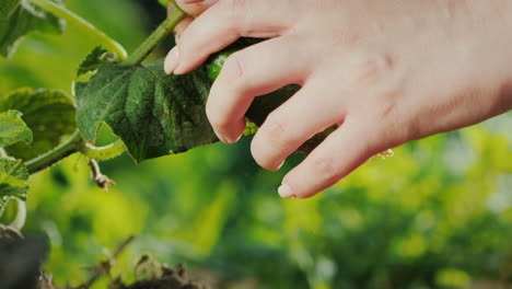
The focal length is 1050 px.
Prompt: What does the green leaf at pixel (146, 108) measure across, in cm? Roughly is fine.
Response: 6 centimetres.

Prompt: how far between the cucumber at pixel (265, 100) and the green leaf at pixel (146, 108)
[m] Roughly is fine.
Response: 0.05 metres.

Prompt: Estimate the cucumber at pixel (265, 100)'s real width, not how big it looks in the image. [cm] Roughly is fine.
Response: 3 centimetres.

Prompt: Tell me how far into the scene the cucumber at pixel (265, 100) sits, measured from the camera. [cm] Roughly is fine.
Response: 45 centimetres.

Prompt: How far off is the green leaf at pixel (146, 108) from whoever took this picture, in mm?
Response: 447 millimetres.

